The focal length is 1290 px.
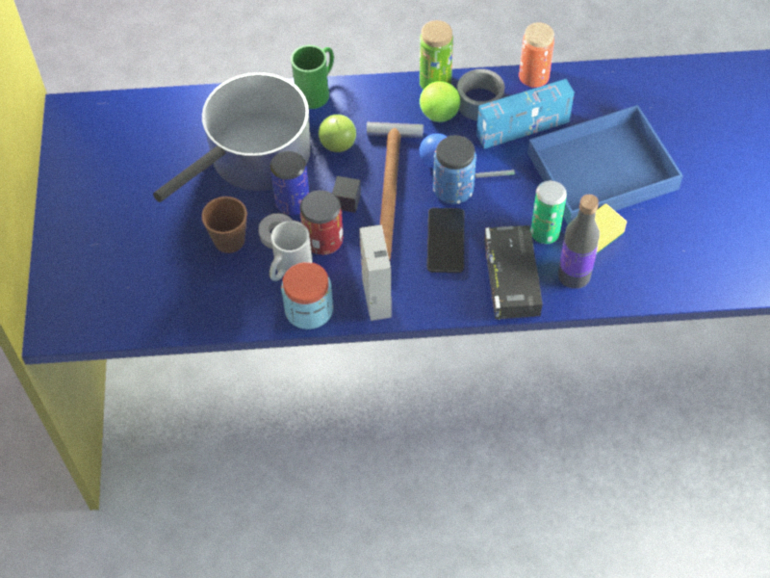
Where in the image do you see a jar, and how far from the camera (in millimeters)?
(435, 53), 2493 millimeters

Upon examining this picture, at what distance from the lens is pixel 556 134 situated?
98.30 inches

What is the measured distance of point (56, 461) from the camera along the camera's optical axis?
293.7 cm

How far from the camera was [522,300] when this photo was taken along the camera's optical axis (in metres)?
2.295

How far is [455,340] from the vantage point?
10.141 ft

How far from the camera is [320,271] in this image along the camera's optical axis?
2265 mm

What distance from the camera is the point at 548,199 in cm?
229.7

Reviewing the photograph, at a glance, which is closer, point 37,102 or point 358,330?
point 358,330

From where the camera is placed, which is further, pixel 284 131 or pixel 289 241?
pixel 284 131

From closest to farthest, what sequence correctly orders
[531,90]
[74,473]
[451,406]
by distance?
[531,90] < [74,473] < [451,406]

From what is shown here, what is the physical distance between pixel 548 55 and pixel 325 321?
70.5 centimetres

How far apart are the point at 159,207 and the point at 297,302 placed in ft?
1.310

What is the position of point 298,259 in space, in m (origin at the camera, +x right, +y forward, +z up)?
(-0.156, 2.326, 0.053)

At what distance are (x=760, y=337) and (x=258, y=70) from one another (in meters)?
1.516

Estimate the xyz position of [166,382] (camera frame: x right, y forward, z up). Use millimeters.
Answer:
(-518, 3041, -222)

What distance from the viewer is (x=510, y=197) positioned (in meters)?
2.466

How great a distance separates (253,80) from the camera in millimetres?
2499

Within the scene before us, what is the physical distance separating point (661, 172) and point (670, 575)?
895mm
